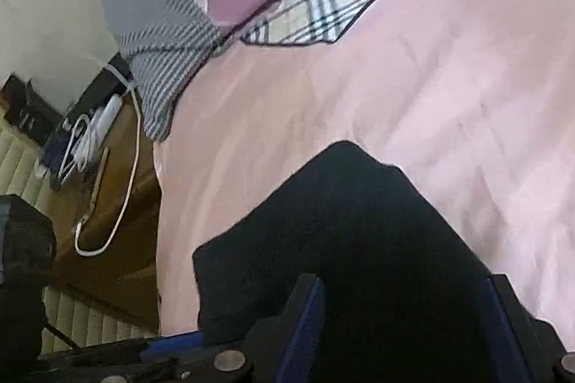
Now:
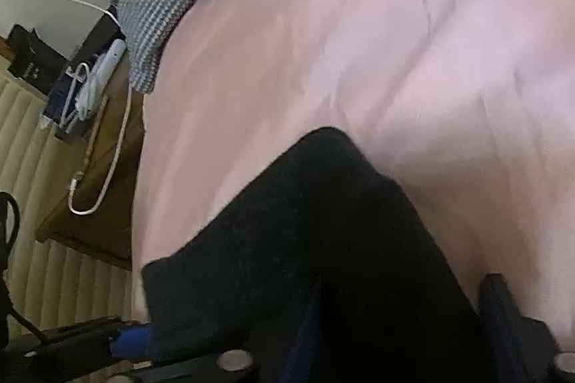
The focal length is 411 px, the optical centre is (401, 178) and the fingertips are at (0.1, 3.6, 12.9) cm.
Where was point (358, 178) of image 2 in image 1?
[374, 177]
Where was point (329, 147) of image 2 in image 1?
[347, 153]
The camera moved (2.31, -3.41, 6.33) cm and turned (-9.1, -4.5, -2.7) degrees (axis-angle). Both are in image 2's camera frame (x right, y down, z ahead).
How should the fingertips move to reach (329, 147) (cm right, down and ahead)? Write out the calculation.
Match in image 1: (347, 153)
Lens distortion: small
With the camera's turn undone = (347, 153) rotated by (9.1, 4.5, 2.7) degrees = (382, 85)
Disparity in y = 85 - 147 = -62 px
Pixels from centre = 85 - 178 = -93 px
Depth = (focal length * move down - pixels from centre * move ahead) / disparity = (411 * (-3.41) - (-93) * 6.33) / (-62) = (-1401.51 - (-588.69)) / (-62) = -812.82 / (-62) = 13.1 cm
Right of the camera = (x - centre x) * depth / focal length = (329 - 401) * 13.1 / 411 = -2.3 cm
Down from the camera = (y - centre y) * depth / focal length = (147 - 178) * 13.1 / 411 = -1.0 cm
Offset = (right, down, depth) - fingertips = (-2.3, -1.0, 13.1) - (0.1, 3.6, 12.9) = (-2.4, -4.6, 0.2) cm
Would the fingertips close on that exact spot? no
